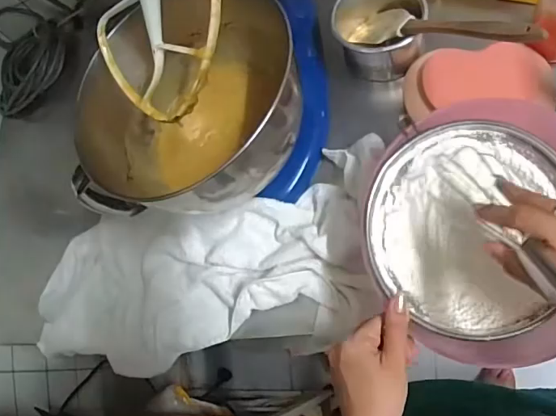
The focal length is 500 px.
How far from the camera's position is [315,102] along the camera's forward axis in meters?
0.582

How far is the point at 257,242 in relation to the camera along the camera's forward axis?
551 mm

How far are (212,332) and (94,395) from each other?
0.566 metres

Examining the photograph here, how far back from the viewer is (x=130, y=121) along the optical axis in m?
0.539

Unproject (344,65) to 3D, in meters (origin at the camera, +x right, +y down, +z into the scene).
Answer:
(0.075, -0.177, 0.600)

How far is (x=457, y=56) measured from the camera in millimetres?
524

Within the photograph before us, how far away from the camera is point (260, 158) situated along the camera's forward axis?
0.473 m

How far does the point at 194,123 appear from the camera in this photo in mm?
545

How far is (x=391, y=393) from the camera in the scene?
0.363 metres

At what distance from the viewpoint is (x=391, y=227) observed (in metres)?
0.441

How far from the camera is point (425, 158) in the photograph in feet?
1.465

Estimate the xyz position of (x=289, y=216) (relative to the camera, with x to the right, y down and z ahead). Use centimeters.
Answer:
(1.2, 1.0, 54.2)

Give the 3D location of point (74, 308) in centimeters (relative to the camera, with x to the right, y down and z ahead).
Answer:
(-27.3, 11.9, 60.1)
